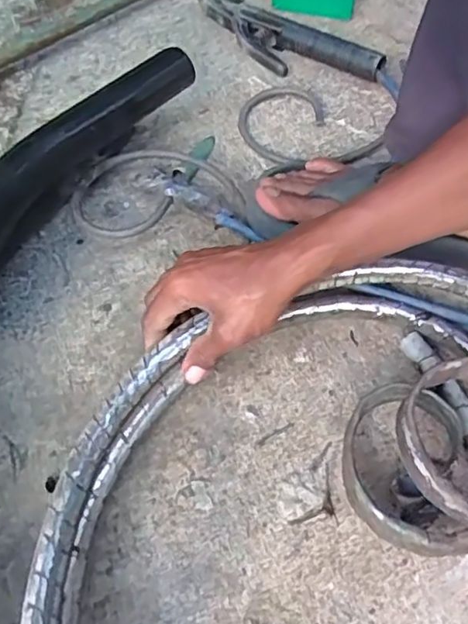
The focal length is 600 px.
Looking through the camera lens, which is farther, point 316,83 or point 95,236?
point 316,83

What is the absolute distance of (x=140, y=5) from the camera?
80.6cm

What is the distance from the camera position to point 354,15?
798 mm

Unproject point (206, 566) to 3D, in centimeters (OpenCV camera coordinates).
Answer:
(-1.7, 16.9, 42.3)

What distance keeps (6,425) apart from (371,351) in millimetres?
294

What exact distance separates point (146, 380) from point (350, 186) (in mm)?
234

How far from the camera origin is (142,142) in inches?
26.28

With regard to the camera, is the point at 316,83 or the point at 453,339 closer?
the point at 453,339

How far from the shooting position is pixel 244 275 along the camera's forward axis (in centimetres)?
41.0

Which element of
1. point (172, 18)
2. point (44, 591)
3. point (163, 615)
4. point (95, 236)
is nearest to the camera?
point (44, 591)

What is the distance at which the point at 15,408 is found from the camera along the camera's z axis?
488 millimetres

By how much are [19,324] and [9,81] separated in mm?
347

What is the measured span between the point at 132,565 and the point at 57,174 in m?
0.33

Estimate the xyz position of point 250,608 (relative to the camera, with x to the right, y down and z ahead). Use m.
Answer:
(0.012, 0.190, 0.408)

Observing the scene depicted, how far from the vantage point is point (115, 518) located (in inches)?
17.38

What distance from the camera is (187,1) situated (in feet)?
2.74

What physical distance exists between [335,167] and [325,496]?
298mm

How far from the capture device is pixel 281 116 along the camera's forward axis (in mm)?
685

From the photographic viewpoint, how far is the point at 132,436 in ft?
1.44

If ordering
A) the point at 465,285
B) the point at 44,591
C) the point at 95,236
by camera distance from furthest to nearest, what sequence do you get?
the point at 95,236, the point at 465,285, the point at 44,591

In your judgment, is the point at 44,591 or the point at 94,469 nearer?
the point at 44,591

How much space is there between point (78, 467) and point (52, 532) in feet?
0.14

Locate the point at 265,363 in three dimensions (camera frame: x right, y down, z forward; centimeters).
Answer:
(2.7, 4.2, 50.5)
